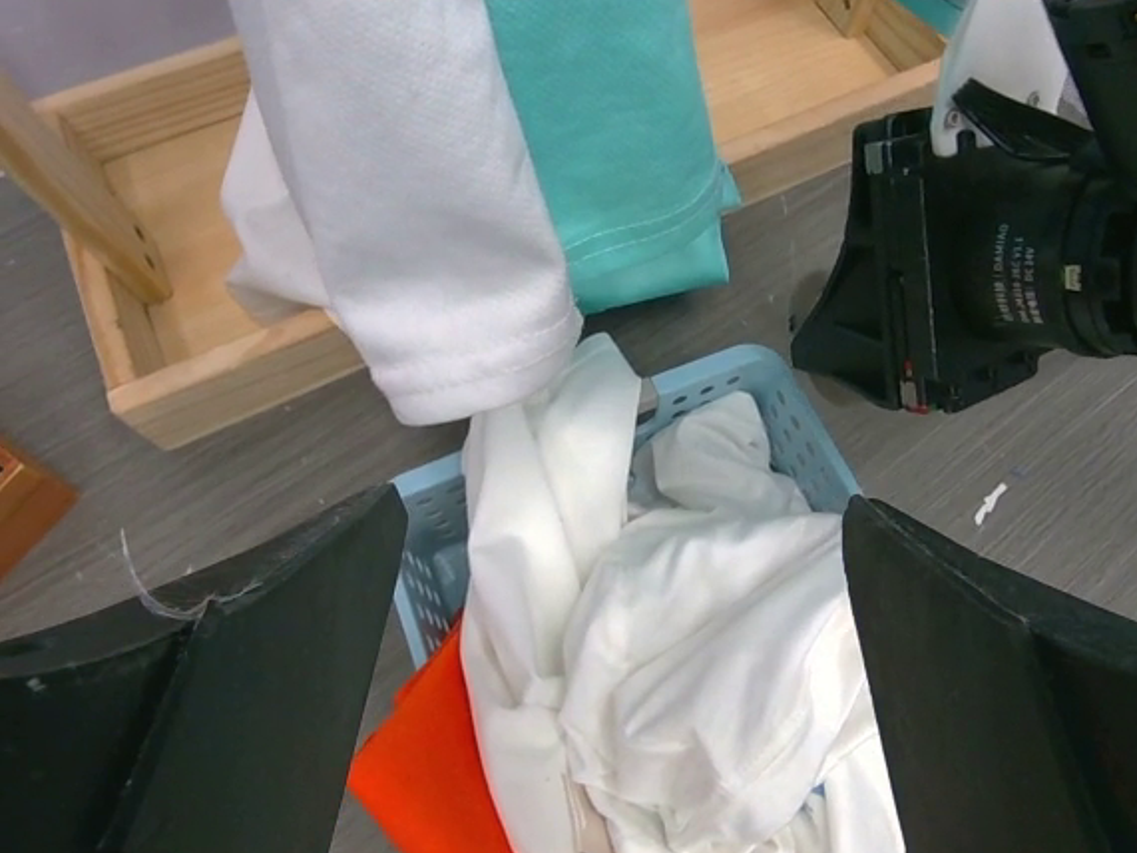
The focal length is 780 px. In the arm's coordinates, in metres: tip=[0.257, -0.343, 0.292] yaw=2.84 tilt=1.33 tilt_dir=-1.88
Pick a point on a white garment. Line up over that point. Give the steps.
White garment: at (397, 148)
Where the gripper would land: (612, 648)
Error right in the image: about -0.046 m
Error up in the image: about 0.065 m
Image right, in the arm's axes = (cos(yaw), sin(yaw)) = (cos(2.84), sin(2.84)) = (-0.955, 0.297)
Image up, in the arm's axes = (-sin(yaw), cos(yaw)) = (-0.297, -0.955)
Move = error right * image right + error up * image up = -0.046 * (-0.955, 0.297) + 0.065 * (-0.297, -0.955) = (0.025, -0.076) m
Goal = tip + move = (0.257, -0.343) + (0.025, -0.076) = (0.282, -0.419) m
Distance to move = sqrt(0.025^2 + (-0.076)^2) = 0.080 m
Lined up already (within 0.02 m)? 0.080 >= 0.02, so no
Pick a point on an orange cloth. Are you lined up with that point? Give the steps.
Orange cloth: at (419, 780)
Where the gripper would land: (612, 648)
Error right in the image: about -0.069 m
Error up in the image: about -0.045 m
Image right, in the arm's axes = (cos(yaw), sin(yaw)) = (cos(2.84), sin(2.84)) = (-0.955, 0.297)
Image up, in the arm's axes = (-sin(yaw), cos(yaw)) = (-0.297, -0.955)
Move = error right * image right + error up * image up = -0.069 * (-0.955, 0.297) + (-0.045) * (-0.297, -0.955) = (0.079, 0.022) m
Goal = tip + move = (0.257, -0.343) + (0.079, 0.022) = (0.336, -0.321) m
Distance to move = sqrt(0.079^2 + 0.022^2) = 0.082 m
Lined up (within 0.02 m)? 0.082 >= 0.02, so no
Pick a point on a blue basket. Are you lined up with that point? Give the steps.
Blue basket: at (445, 567)
Where the gripper would land: (612, 648)
Error right in the image: about -0.089 m
Error up in the image: about 0.060 m
Image right, in the arm's axes = (cos(yaw), sin(yaw)) = (cos(2.84), sin(2.84)) = (-0.955, 0.297)
Image up, in the arm's axes = (-sin(yaw), cos(yaw)) = (-0.297, -0.955)
Move = error right * image right + error up * image up = -0.089 * (-0.955, 0.297) + 0.060 * (-0.297, -0.955) = (0.067, -0.084) m
Goal = tip + move = (0.257, -0.343) + (0.067, -0.084) = (0.324, -0.427) m
Distance to move = sqrt(0.067^2 + (-0.084)^2) = 0.107 m
Lined up (within 0.02 m)? 0.107 >= 0.02, so no
